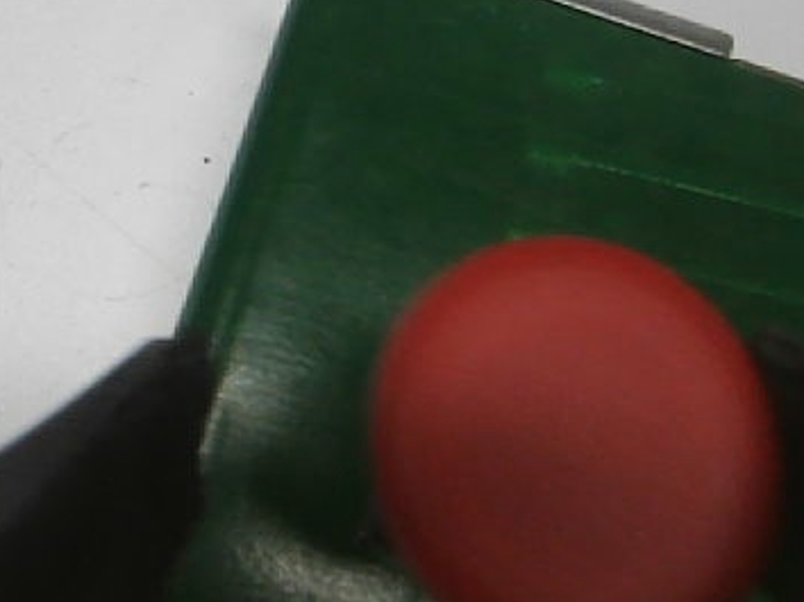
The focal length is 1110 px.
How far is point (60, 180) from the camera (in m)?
0.243
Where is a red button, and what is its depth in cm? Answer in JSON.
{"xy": [575, 430], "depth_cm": 10.2}
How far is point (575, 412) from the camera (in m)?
0.102
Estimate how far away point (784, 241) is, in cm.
19.9
